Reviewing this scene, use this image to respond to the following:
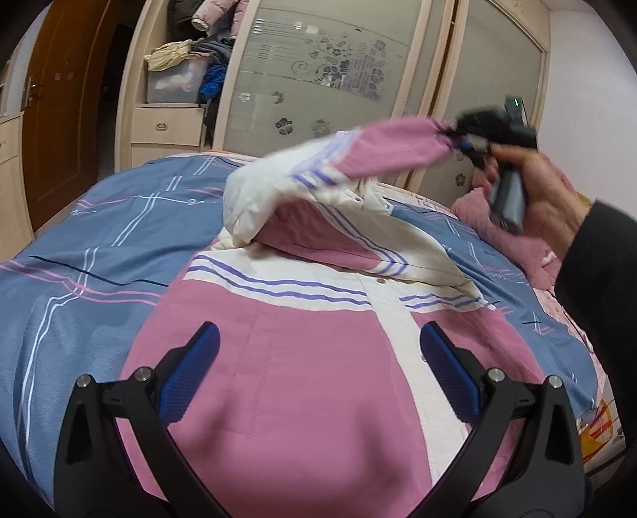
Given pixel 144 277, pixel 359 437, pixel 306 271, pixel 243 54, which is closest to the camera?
pixel 359 437

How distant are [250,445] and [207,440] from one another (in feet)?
0.10

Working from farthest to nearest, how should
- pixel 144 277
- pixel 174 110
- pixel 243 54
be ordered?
pixel 174 110 → pixel 243 54 → pixel 144 277

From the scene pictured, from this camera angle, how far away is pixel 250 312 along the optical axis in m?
0.25

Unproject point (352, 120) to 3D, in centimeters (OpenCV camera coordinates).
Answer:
(16.0, -60.6, 100.5)

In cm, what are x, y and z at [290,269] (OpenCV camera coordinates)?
(-3.8, 2.3, 34.4)

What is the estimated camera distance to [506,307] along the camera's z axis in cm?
39.6

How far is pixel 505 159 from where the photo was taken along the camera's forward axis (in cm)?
21.4

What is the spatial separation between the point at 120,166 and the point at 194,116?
48.3cm

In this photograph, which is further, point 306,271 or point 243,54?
point 243,54

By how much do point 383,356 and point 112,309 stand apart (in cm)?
30.5

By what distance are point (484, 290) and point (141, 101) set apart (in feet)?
5.30

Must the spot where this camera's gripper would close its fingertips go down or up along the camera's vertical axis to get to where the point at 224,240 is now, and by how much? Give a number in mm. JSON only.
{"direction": "up", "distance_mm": 51}

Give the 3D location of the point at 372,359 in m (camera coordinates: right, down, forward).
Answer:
(0.057, 0.112, 0.237)

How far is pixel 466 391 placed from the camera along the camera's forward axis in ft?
0.21

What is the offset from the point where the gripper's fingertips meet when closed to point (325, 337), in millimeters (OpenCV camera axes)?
(9, 56, 121)

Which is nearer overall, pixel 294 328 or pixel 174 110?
pixel 294 328

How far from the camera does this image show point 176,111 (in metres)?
0.90

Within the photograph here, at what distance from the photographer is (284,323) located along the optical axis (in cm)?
25.5

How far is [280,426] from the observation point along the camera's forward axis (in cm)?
15.1

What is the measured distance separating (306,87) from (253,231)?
899 mm

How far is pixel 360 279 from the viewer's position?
14.85 inches

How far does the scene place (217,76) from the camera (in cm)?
82.3

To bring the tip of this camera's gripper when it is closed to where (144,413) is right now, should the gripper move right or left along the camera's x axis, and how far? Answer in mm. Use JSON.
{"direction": "left", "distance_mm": 50}

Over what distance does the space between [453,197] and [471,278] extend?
948mm

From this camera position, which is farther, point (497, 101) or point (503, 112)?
point (497, 101)

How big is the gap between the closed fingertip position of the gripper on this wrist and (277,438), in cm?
10.7
